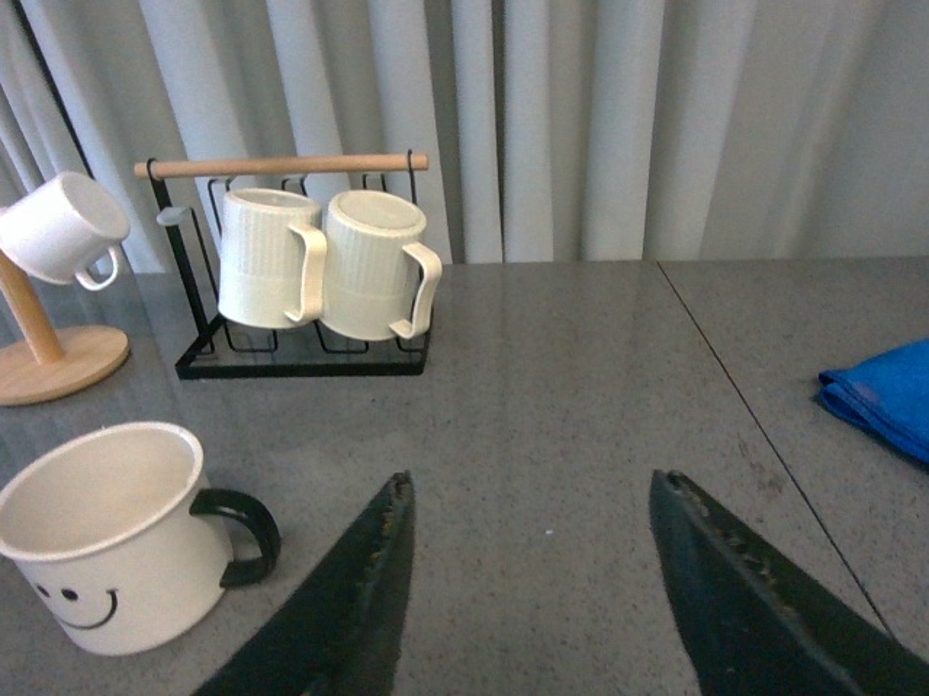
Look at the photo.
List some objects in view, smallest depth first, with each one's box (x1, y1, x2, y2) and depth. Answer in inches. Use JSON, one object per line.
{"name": "small white cup", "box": [0, 422, 280, 655], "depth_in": 11.9}
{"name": "blue cloth", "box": [819, 339, 929, 463], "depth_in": 17.0}
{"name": "small white cup", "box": [321, 190, 443, 341], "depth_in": 17.6}
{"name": "small white cup", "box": [218, 188, 327, 329], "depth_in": 17.6}
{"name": "small white cup", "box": [0, 171, 129, 291], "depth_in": 18.2}
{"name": "wooden mug stand", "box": [0, 251, 129, 406], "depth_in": 21.3}
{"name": "black dish rack", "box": [135, 151, 431, 380], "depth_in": 22.5}
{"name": "gray curtain", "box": [0, 0, 929, 271], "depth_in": 26.0}

